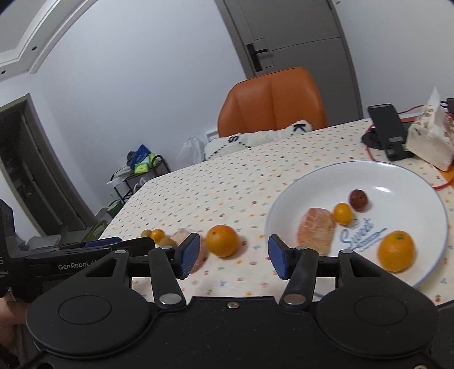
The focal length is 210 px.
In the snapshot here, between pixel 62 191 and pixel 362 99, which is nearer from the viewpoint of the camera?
pixel 362 99

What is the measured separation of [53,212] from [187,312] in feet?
12.073

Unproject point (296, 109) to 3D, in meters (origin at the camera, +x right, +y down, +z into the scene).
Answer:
(0.230, -0.290, 0.723)

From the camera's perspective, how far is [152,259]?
0.274 feet

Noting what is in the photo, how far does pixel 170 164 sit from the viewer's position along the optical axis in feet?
6.643

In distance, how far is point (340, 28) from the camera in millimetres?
1134

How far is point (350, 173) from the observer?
0.847ft

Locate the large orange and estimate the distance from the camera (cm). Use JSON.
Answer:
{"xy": [222, 240], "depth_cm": 24.9}

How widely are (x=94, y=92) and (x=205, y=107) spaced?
1238 mm

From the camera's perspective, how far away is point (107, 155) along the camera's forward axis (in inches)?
80.78

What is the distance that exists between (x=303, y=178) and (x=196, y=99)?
1.614m

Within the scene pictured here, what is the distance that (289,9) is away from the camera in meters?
1.138

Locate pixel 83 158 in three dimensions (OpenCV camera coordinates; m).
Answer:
(-1.842, -0.364, 2.120)

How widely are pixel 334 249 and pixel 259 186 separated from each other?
19.2cm

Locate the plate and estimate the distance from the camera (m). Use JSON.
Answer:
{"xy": [397, 176], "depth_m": 0.209}

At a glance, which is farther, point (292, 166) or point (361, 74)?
point (361, 74)

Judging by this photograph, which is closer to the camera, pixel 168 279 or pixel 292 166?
pixel 168 279

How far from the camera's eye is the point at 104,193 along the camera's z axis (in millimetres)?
2369

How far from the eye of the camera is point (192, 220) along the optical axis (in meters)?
0.360
